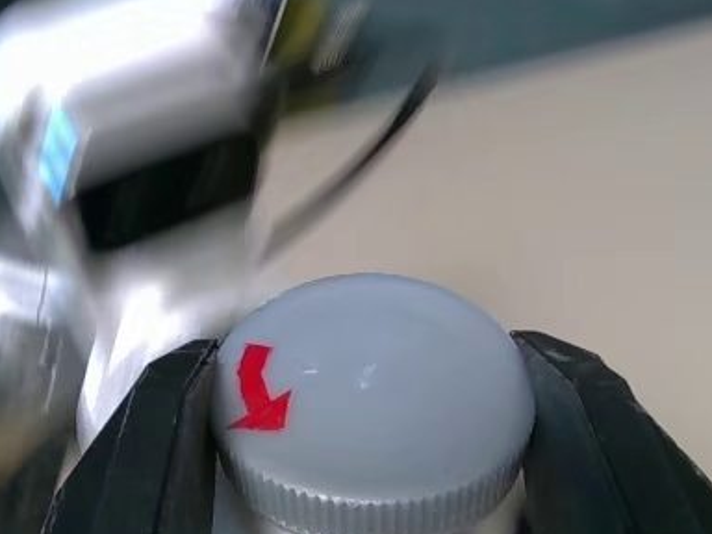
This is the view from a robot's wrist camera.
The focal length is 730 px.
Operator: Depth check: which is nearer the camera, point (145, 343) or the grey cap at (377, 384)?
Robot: The grey cap at (377, 384).
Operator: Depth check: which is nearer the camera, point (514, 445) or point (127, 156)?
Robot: Point (514, 445).
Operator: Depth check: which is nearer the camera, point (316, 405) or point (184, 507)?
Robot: Point (184, 507).
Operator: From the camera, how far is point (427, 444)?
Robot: 0.105 m.
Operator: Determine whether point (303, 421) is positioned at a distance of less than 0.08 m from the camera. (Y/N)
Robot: N.
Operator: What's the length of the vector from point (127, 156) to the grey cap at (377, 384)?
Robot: 0.070 m.
